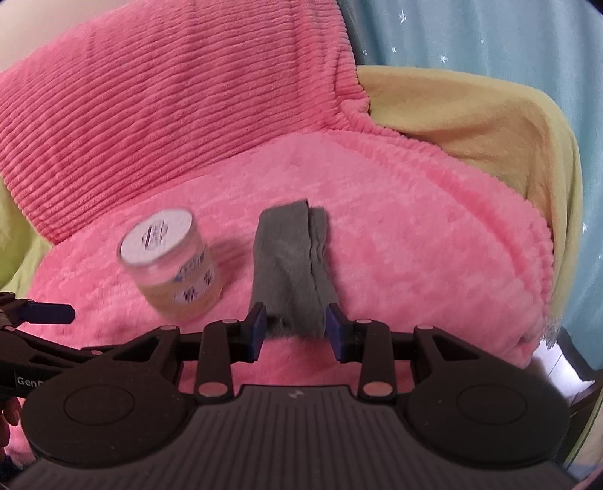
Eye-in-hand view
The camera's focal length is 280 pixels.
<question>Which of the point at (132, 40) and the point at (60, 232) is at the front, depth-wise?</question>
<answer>the point at (132, 40)</answer>
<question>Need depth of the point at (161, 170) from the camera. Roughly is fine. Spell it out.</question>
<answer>four hundred sixty-nine millimetres</answer>
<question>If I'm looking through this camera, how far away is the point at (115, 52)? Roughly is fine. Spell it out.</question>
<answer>three hundred twenty-eight millimetres</answer>
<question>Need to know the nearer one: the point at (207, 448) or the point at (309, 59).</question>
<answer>the point at (207, 448)</answer>
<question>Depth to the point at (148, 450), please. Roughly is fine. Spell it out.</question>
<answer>thirty-four millimetres</answer>
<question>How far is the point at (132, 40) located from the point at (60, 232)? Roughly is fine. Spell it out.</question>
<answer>three hundred ninety-eight millimetres</answer>
